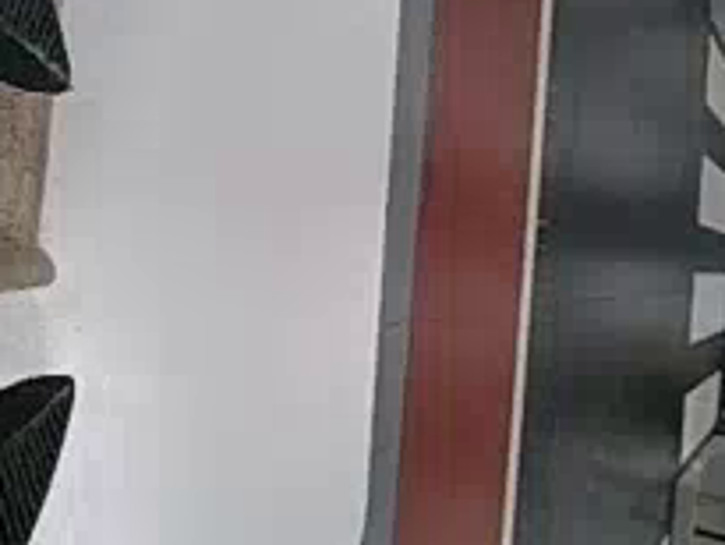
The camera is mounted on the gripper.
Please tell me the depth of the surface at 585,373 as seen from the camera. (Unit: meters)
I'd estimate 3.686 meters.
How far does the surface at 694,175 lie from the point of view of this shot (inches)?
It's roughly 226.9 inches from the lens.
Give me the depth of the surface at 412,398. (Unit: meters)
2.205 meters, roughly.
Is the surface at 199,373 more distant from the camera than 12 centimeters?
yes
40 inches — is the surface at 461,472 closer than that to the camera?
no
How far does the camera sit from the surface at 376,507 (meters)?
Its depth is about 2.086 meters.
